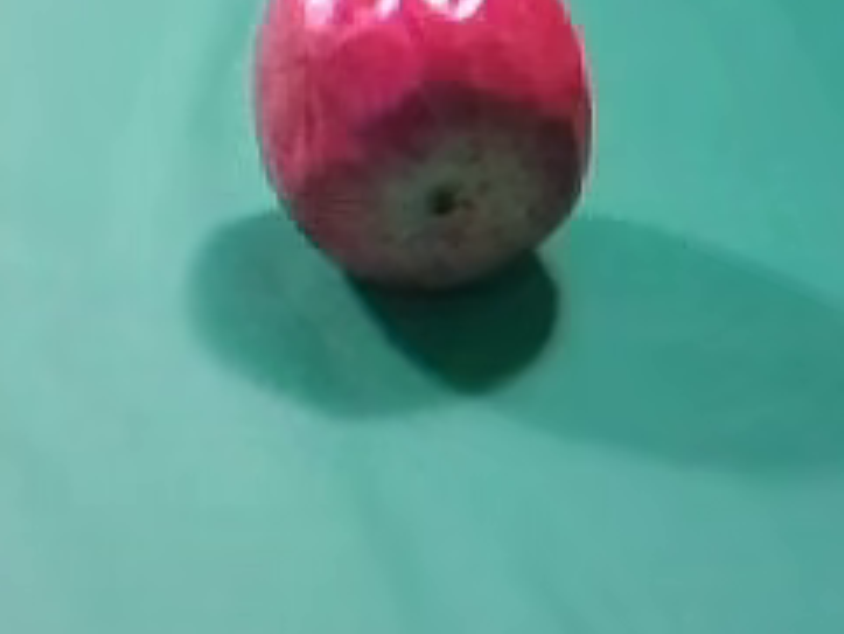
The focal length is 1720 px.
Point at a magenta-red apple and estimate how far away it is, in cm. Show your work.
Location: (425, 92)
Edges: (257, 98), (590, 98)
Size in pixels = 590 - 257 = 333 px
Physical size: about 7.2 cm
Depth = focal length * physical size / size in pixels = 1720 * 7.2 / 333 = 37.2 cm
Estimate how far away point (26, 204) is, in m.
0.42
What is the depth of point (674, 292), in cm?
40.9
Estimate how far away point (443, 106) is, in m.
0.36
